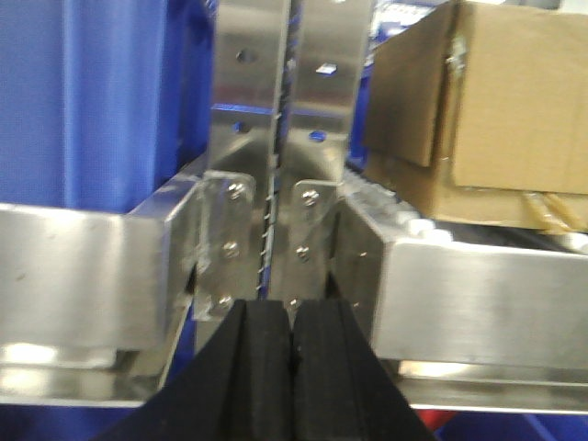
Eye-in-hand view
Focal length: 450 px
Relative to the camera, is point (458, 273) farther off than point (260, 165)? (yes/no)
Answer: no
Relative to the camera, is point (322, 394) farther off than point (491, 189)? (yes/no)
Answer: no
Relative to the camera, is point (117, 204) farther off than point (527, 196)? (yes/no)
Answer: no
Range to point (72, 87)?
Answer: approximately 221 mm
